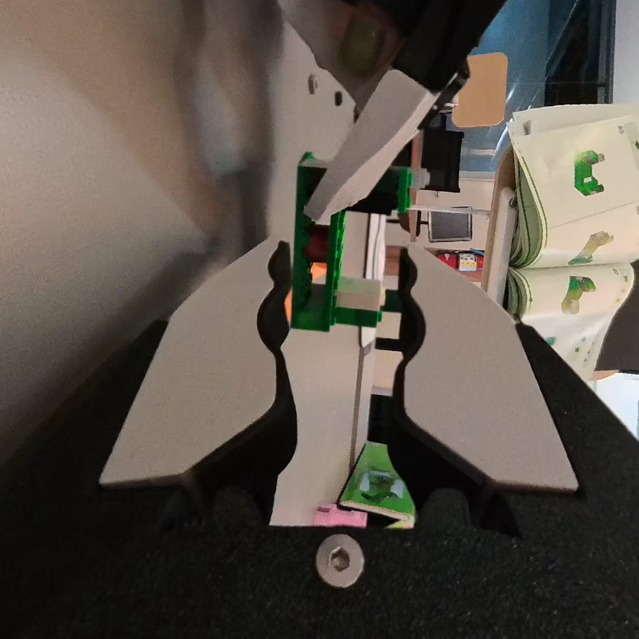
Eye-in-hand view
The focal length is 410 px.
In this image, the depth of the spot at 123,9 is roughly eight centimetres.
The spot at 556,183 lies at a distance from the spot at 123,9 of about forty-four centimetres.
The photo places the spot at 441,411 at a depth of seven centimetres.
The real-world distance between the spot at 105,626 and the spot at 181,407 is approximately three centimetres.
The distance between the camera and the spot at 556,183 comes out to forty-one centimetres.
